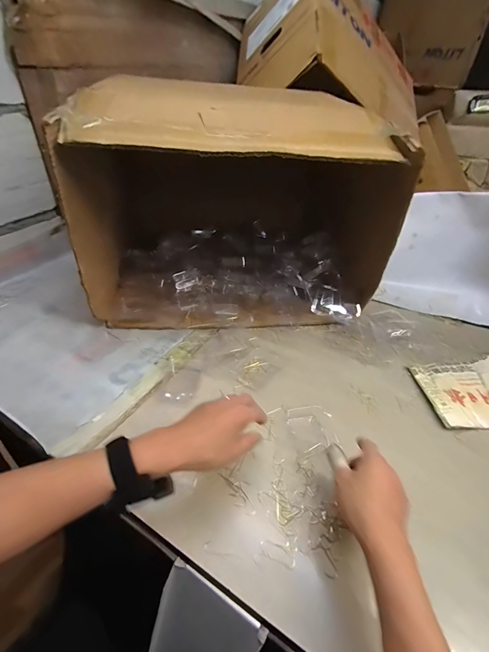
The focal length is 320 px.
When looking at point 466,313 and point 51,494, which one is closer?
point 51,494

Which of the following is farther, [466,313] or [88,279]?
[466,313]

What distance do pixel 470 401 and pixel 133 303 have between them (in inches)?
26.42

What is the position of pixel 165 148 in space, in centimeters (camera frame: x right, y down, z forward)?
(-11.4, -25.7, 46.3)

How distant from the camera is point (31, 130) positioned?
0.683 meters

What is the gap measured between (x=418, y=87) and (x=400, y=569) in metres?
2.807

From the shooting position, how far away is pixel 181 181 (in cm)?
79.7

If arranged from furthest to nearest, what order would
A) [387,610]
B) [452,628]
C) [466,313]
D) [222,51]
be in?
[222,51]
[466,313]
[452,628]
[387,610]

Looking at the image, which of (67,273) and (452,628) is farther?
(67,273)

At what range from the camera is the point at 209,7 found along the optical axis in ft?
2.997

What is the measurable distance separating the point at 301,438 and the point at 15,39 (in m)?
0.870

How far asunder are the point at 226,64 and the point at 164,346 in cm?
103.1

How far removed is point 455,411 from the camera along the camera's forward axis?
1.749 feet

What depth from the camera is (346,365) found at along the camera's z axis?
0.612 metres

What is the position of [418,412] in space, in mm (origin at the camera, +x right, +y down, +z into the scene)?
(294, 147, 541)

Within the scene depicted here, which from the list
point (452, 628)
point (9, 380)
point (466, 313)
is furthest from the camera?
point (466, 313)

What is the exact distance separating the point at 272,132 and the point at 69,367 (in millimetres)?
528

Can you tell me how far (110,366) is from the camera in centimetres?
57.4

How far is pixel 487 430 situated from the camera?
1.690 feet

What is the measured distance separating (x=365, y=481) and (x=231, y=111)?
600 millimetres

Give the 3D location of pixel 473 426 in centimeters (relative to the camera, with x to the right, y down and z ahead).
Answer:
(37.1, 16.2, 51.6)

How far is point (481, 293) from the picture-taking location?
754 millimetres

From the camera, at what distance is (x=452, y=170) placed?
134.9 centimetres
